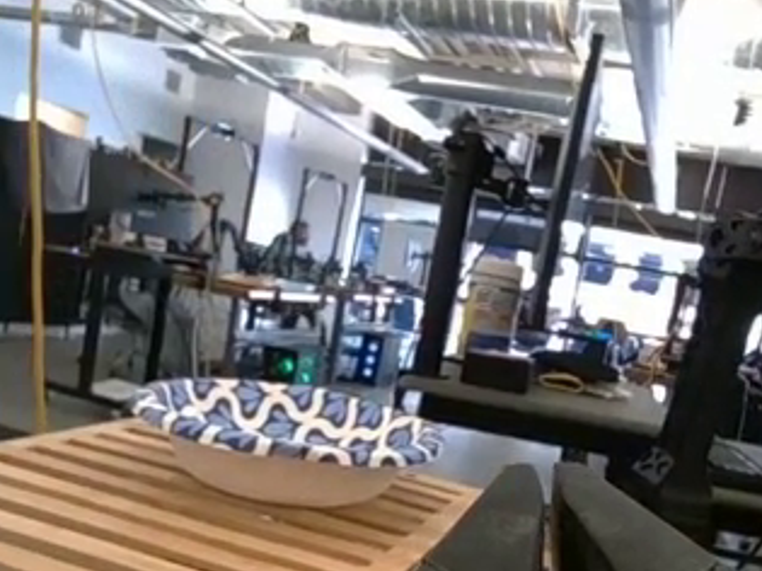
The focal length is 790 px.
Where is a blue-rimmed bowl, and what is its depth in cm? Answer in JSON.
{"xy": [291, 446], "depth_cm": 38.9}
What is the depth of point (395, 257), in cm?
478.1
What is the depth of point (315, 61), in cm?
468.1
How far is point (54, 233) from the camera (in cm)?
358.5
